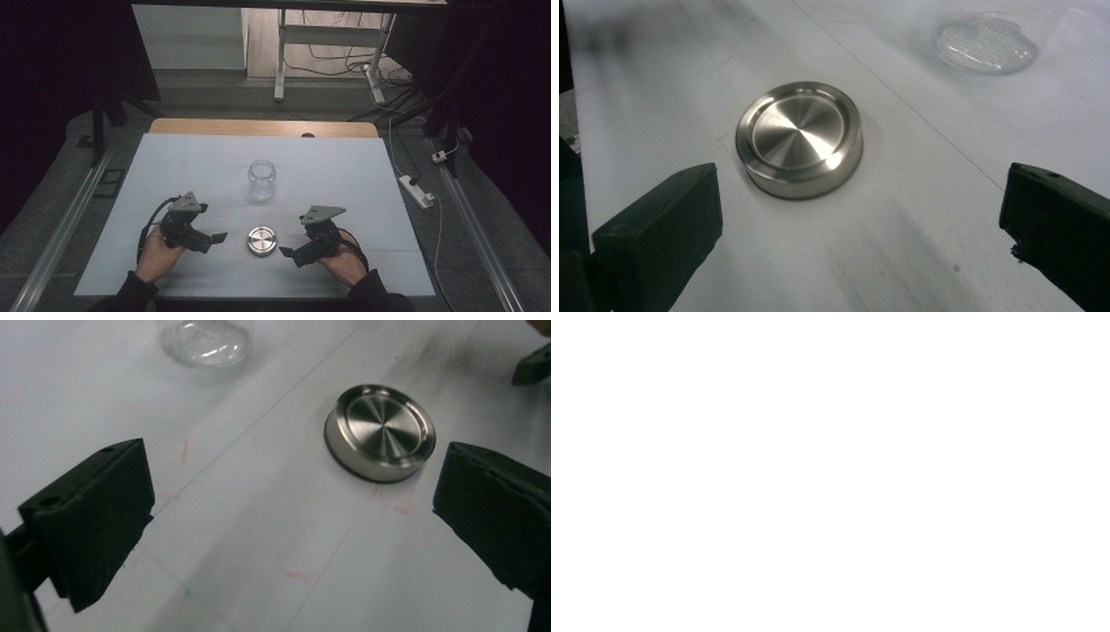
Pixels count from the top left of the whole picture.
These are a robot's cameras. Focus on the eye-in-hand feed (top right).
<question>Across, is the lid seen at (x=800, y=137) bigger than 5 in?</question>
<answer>No.</answer>
